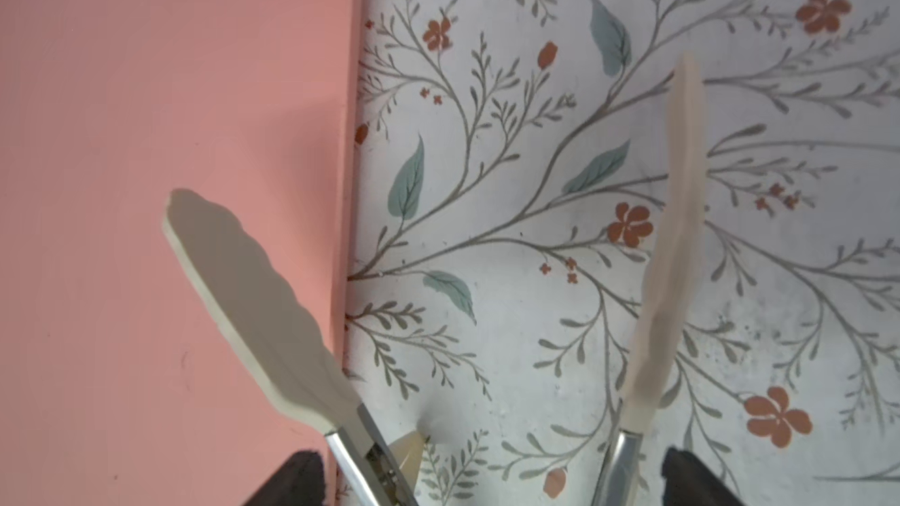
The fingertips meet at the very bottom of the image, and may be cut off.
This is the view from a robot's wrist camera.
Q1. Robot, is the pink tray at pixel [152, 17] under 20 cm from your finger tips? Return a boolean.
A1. false

